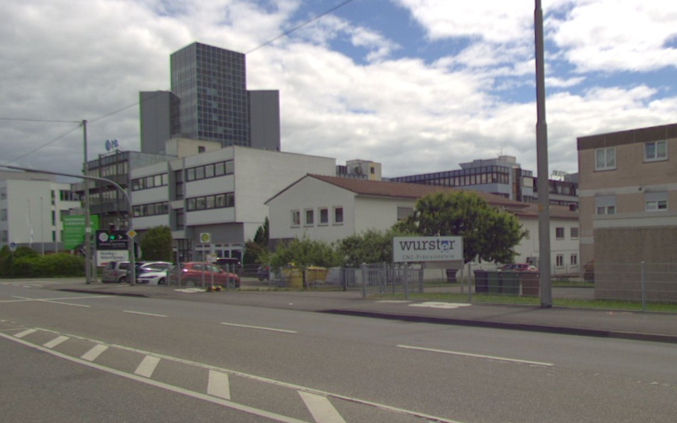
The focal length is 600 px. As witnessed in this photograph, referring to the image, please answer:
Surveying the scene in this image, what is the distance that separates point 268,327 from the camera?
1398cm

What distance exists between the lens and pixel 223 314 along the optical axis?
59.2 feet

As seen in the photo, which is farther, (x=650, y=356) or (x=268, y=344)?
(x=268, y=344)

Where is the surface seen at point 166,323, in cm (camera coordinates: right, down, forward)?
(-424, 275, 1571)

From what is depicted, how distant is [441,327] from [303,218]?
122ft

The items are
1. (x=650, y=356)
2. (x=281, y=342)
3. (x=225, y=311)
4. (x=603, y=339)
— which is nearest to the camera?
(x=650, y=356)

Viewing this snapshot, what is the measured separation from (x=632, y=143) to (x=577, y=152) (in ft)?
11.4

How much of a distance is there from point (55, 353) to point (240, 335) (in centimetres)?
334

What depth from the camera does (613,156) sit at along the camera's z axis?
35710 millimetres

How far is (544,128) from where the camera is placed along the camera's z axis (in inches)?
572

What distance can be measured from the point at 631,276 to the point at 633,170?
18.4 meters

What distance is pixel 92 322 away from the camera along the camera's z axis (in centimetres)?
1653

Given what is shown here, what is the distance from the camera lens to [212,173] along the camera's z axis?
7418 centimetres

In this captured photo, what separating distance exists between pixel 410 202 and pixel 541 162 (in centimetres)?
3498

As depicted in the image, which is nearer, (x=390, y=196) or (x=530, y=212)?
(x=390, y=196)

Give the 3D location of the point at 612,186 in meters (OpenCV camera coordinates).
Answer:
(16.70, -1.57, 35.24)

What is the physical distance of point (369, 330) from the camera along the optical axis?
42.8 feet

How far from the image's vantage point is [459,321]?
13.2 metres

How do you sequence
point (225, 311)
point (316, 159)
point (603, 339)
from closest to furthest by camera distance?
1. point (603, 339)
2. point (225, 311)
3. point (316, 159)

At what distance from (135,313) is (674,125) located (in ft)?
96.9

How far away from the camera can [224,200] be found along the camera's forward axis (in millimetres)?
75170

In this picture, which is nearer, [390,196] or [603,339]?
[603,339]

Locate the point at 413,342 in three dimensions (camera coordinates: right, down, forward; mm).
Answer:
(1370, 2297, 10737)
